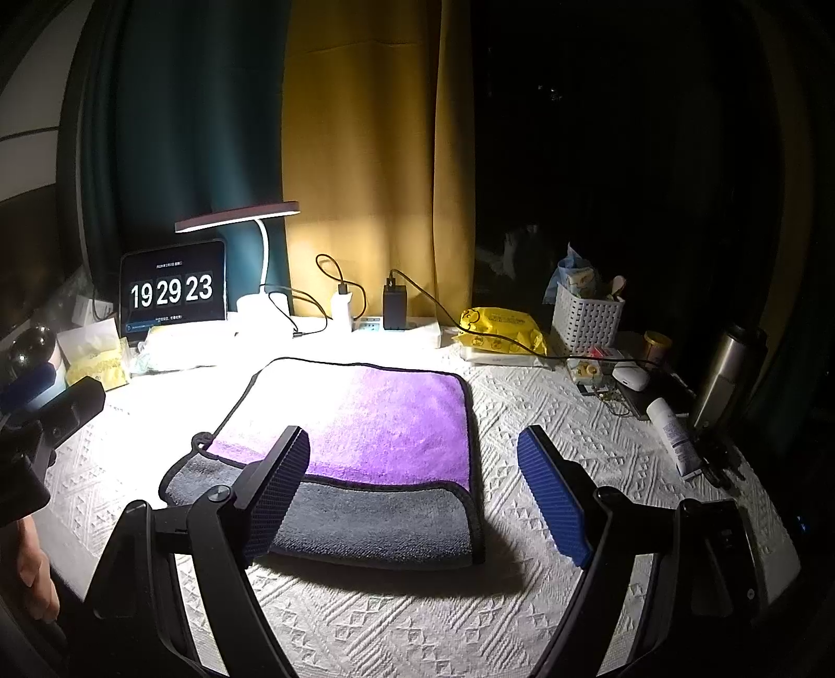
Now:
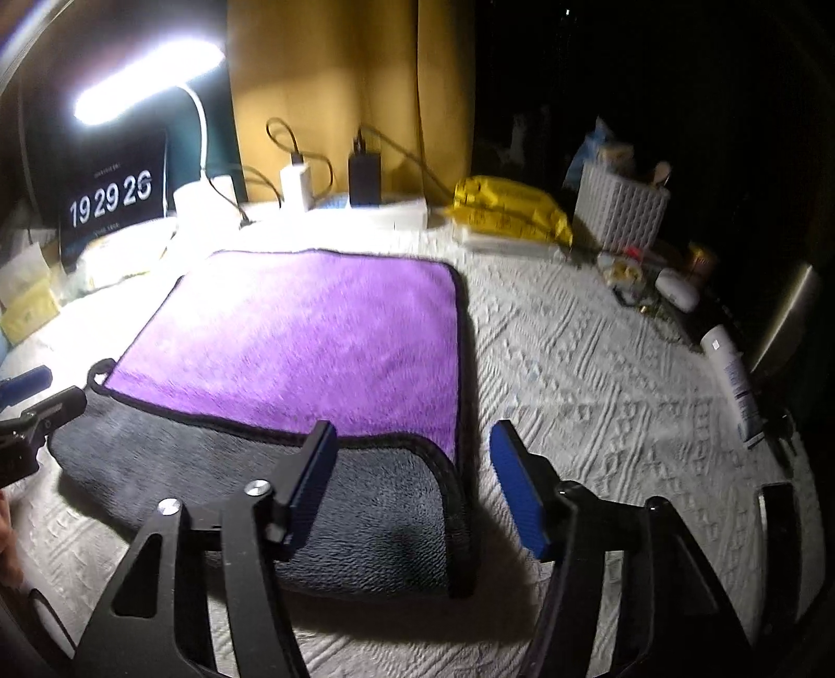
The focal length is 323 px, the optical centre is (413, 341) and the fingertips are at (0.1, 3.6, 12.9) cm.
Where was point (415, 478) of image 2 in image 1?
[448, 503]
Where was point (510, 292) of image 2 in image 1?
[501, 394]
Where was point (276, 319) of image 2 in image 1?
[344, 416]
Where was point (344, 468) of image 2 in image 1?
[407, 501]
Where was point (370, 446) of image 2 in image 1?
[420, 489]
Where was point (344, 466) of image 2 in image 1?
[406, 500]
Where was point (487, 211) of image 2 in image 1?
[485, 336]
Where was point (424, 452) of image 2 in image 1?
[453, 489]
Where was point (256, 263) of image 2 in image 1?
[317, 371]
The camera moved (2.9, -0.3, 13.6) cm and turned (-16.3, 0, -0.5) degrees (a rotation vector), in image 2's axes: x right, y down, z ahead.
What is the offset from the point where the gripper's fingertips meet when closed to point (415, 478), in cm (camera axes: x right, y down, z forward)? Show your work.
Same point in image 1: (448, 503)
Lens distortion: too large to triangulate
Depth by eye ≈ 14.4 cm
Right of the camera ≈ 0.1 cm
Down from the camera ≈ 6.6 cm
From the fingertips = (right, down, depth) − fingertips = (0.1, 6.6, 14.4) − (0.1, 3.6, 12.9) = (0.0, 3.0, 1.5) cm
If I closed now, would that point be between the fingertips? no
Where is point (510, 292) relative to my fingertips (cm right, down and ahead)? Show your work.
Same point in image 1: (501, 394)
Lens distortion: too large to triangulate
Depth by eye ≈ 29.1 cm
Right of the camera ≈ 9.0 cm
Down from the camera ≈ -4.6 cm
From the fingertips = (right, down, depth) − fingertips = (9.0, -4.6, 29.1) − (0.1, 3.6, 12.9) = (8.9, -8.2, 16.2) cm
If I closed now, would that point be between the fingertips? no
